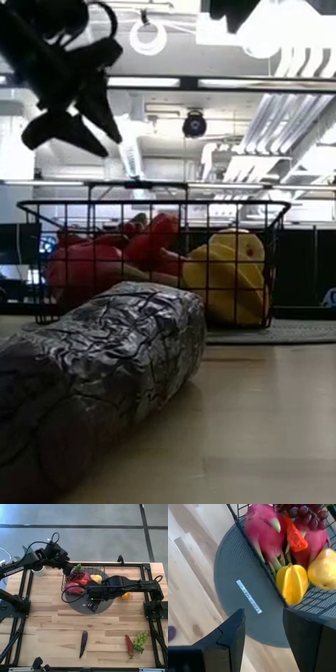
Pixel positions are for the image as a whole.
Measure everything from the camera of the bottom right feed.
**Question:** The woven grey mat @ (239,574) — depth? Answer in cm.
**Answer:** Around 38.5 centimetres

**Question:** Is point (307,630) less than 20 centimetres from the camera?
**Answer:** Yep

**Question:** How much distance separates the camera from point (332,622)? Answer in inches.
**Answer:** Around 2.4 inches

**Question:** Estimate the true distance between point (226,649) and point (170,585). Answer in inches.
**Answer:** Around 14.2 inches

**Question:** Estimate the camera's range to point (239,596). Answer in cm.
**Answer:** Around 37.8 centimetres

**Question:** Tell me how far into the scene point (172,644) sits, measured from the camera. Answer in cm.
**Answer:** Around 34.7 centimetres

